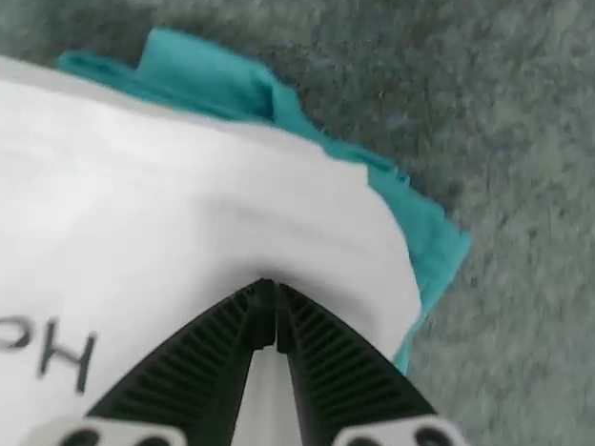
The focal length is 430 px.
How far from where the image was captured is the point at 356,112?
0.169m

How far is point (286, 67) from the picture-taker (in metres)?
0.163

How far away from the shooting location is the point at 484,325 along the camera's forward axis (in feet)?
0.619

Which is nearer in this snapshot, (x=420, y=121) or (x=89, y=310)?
(x=89, y=310)

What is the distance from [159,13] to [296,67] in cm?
5.1

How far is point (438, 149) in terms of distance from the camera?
0.576ft

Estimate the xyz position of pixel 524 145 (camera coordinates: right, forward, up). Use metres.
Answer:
(0.096, 0.181, 0.033)

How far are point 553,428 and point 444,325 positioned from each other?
0.080 metres

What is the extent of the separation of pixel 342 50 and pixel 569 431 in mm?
204

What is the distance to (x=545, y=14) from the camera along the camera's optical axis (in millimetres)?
176

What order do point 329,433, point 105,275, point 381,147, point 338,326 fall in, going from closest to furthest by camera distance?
point 329,433 < point 338,326 < point 105,275 < point 381,147

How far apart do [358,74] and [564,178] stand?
102mm

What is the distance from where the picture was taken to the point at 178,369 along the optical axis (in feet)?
0.303

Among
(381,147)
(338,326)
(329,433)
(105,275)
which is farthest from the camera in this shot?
(381,147)

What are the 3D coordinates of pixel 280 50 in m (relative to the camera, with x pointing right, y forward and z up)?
(-0.006, 0.162, 0.065)

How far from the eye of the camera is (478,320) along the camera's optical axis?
18.8 centimetres

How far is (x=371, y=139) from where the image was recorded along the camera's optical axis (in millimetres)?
171

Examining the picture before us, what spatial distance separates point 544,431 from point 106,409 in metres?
0.204

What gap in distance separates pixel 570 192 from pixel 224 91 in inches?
6.04

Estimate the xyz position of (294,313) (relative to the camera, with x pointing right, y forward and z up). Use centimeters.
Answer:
(-0.1, 11.5, -2.4)

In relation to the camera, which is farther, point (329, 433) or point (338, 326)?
point (338, 326)

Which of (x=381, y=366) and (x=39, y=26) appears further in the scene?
(x=39, y=26)

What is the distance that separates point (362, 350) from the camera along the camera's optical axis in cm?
9.9
